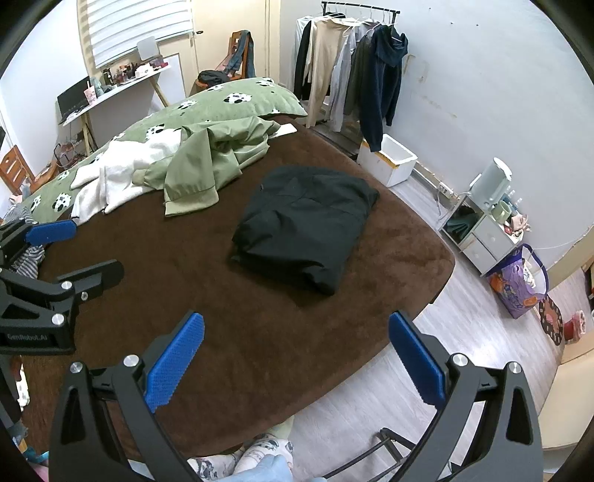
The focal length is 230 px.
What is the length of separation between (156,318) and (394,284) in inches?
24.51

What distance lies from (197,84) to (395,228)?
2.03 metres

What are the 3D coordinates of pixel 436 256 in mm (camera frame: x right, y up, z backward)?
(421, -29, -593)

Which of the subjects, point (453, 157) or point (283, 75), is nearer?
point (453, 157)

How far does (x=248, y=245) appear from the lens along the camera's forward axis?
52.9 centimetres

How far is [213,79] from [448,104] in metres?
1.78

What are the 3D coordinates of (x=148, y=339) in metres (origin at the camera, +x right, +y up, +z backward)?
(-0.371, -0.236, -0.450)

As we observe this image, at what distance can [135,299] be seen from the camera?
1.661ft

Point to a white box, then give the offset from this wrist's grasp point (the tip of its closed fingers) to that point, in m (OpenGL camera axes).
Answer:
[390,159], offset (0.587, 0.575, -1.134)

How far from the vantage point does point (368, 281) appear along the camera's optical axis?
55.2cm

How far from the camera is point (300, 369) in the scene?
17.34 inches

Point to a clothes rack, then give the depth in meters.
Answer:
(356,63), 0.932 meters

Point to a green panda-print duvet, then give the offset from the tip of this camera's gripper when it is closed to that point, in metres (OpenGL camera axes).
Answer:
(223, 104), offset (-0.333, 0.686, -0.728)

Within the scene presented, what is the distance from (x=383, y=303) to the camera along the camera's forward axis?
1.712 feet

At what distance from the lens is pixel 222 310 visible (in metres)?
0.51

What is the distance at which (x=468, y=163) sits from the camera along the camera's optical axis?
1058 mm

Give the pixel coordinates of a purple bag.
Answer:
(516, 286)

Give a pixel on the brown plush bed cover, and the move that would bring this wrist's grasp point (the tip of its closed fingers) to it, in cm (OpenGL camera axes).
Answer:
[167, 260], offset (-36.7, -0.3, -44.8)

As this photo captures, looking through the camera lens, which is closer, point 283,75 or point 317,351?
point 317,351

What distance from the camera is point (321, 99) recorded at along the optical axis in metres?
1.42

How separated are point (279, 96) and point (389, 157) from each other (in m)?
0.76

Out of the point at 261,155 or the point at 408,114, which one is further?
the point at 408,114

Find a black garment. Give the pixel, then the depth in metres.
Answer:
(304, 226), 0.534 metres
